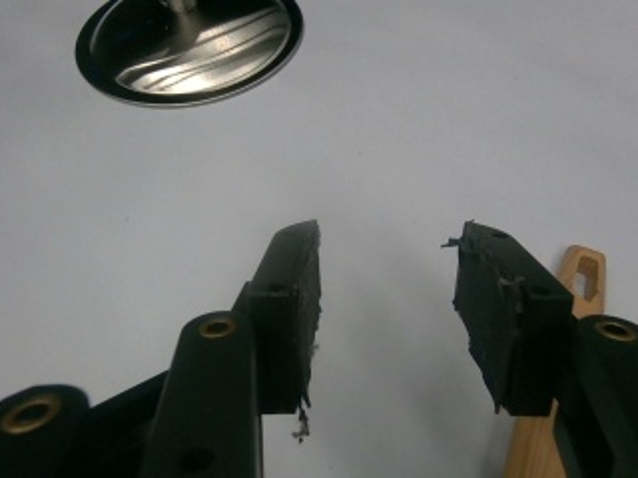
The 3D distance between the wooden handle located at (591,301) and point (162,34) comes to 28.6cm.
The image puts the wooden handle located at (591,301) at a depth of 16.4cm.
For point (222,369) versus point (162,34), closer to the camera is point (222,369).
In the comparison between point (206,124) and point (274,329), the closer to the camera is point (274,329).
Of point (302,273) and point (308,166), the more remote from the camera is point (308,166).
